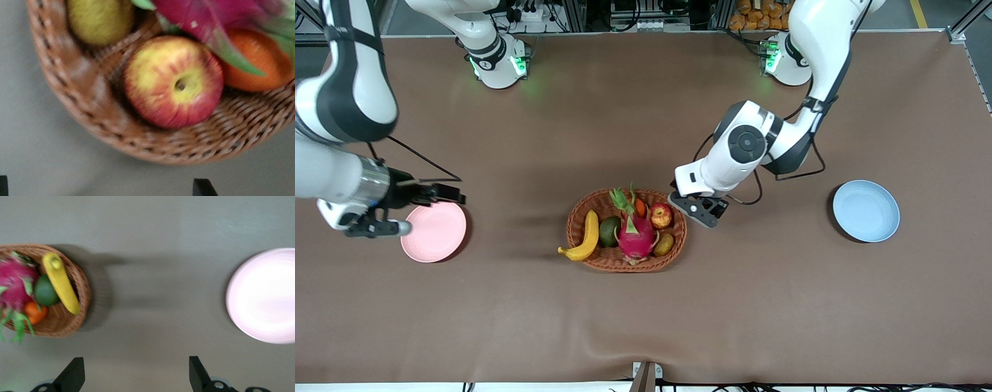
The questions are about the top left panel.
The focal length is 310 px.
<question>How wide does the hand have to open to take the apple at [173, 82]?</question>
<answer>approximately 2.9 in</answer>
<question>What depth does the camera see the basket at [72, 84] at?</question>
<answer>approximately 8.6 in</answer>
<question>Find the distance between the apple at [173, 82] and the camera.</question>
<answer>approximately 8.7 in</answer>
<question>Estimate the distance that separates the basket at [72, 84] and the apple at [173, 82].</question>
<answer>approximately 2.8 in</answer>
